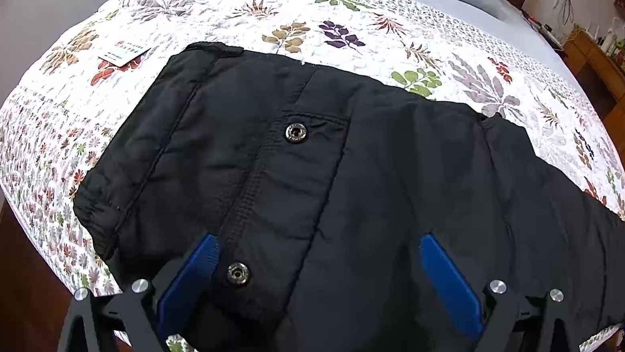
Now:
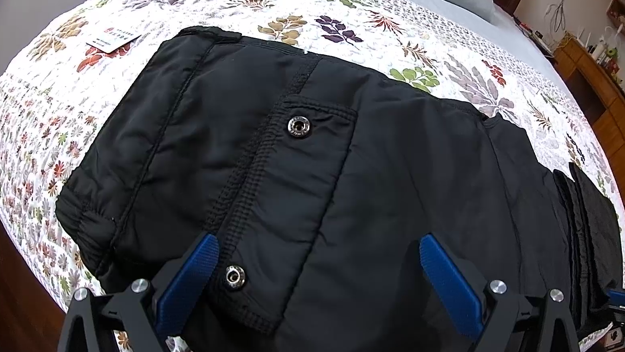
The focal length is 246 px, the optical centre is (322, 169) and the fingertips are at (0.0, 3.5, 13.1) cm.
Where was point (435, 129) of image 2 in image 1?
[426, 133]
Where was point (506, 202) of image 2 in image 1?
[498, 204]
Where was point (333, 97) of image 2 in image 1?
[328, 105]
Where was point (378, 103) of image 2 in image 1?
[371, 109]
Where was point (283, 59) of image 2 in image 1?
[282, 71]
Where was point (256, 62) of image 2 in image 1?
[256, 75]
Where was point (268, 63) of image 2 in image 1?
[268, 75]
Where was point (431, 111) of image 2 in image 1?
[422, 115]
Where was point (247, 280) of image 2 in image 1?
[250, 276]
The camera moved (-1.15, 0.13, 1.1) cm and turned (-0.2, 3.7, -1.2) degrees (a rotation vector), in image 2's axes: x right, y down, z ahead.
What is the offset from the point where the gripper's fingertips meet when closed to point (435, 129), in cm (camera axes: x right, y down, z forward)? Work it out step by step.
In image 1: (426, 133)
Lens distortion: small
Corrected for the turn = (426, 133) rotated by (0.2, -3.7, 1.2) degrees = (409, 135)
Shift in x = 409 − 435 = -26 px
Pixels from centre = 409 − 322 = 87 px
Depth = (focal length × move right − pixels from centre × move ahead) ÷ shift = (246 × (-1.15) − 87 × 1.1) ÷ (-26) = (-282.9 − 95.7) ÷ (-26) = -378.6 ÷ (-26) = 14.6 cm
Right of the camera ≈ 7.3 cm
Down from the camera ≈ -2.5 cm
Offset = (right, down, depth) − fingertips = (7.3, -2.5, 14.6) − (0.0, 3.5, 13.1) = (7.3, -6.0, 1.5) cm
Between the fingers? no
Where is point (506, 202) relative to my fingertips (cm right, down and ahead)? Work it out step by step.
In image 1: (498, 204)
Lens distortion: too large to triangulate
Estimated depth ≈ 13.9 cm
Right of the camera ≈ 13.2 cm
Down from the camera ≈ 2.4 cm
Offset = (right, down, depth) − fingertips = (13.2, 2.4, 13.9) − (0.0, 3.5, 13.1) = (13.2, -1.1, 0.8) cm
Between the fingers? no
